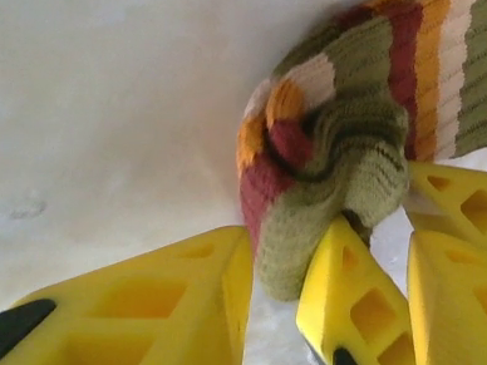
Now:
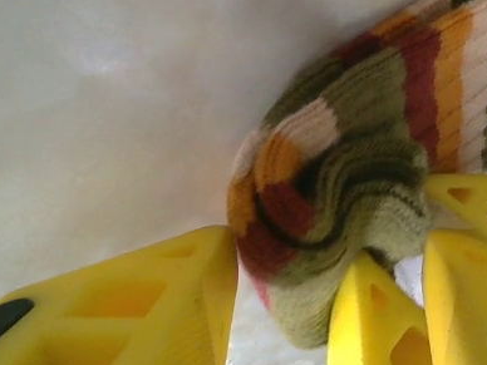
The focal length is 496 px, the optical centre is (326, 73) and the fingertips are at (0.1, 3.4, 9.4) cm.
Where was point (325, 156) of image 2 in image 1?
[322, 108]
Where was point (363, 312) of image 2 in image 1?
[332, 274]
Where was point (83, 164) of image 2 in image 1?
[119, 86]
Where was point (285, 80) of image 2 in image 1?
[293, 39]
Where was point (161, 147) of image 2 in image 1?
[183, 82]
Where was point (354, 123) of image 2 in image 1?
[347, 83]
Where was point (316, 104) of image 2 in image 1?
[319, 58]
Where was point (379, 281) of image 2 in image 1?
[352, 244]
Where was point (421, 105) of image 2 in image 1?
[402, 76]
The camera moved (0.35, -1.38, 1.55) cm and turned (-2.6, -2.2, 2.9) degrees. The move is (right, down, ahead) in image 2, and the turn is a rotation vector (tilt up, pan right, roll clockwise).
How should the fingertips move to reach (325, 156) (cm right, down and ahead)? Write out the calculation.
Match in image 1: (322, 108)
Lens distortion: small
Corrected for the turn = (322, 108) rotated by (2.6, 2.2, -2.9) degrees = (342, 85)
Shift in y = 85 - 156 = -71 px
Pixels from centre = 85 - 73 = 12 px
Depth = (focal length · move down - pixels from centre · move ahead) / shift = (496 · (-1.38) - 12 · 1.55) / (-71) = (-684.48 - 18.6) / (-71) = -703.08 / (-71) = 9.9 cm
Right of the camera = (x - centre x) · depth / focal length = (325 - 326) · 9.9 / 496 = 0.0 cm
Down from the camera = (y - centre y) · depth / focal length = (156 - 73) · 9.9 / 496 = 1.7 cm
From the fingertips = (right, down, depth) - fingertips = (0.0, 1.7, 9.9) - (0.1, 3.4, 9.4) = (-0.1, -1.7, 0.5) cm
Would the fingertips close on that exact spot? maybe
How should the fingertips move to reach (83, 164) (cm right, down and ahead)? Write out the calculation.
Match in image 1: (119, 86)
Lens distortion: small
Corrected for the turn = (119, 86) rotated by (2.6, 2.2, -2.9) degrees = (141, 73)
Shift in y = 73 - 164 = -91 px
Pixels from centre = 73 - 73 = 0 px
Depth = (focal length · move down - pixels from centre · move ahead) / shift = (496 · (-1.38) - 0 · 1.55) / (-91) = (-684.48 - 0) / (-91) = -684.48 / (-91) = 7.5 cm
Right of the camera = (x - centre x) · depth / focal length = (83 - 326) · 7.5 / 496 = -3.7 cm
Down from the camera = (y - centre y) · depth / focal length = (164 - 73) · 7.5 / 496 = 1.4 cm
From the fingertips = (right, down, depth) - fingertips = (-3.7, 1.4, 7.5) - (0.1, 3.4, 9.4) = (-3.8, -2.0, -1.9) cm
Would the fingertips close on that exact spot? no
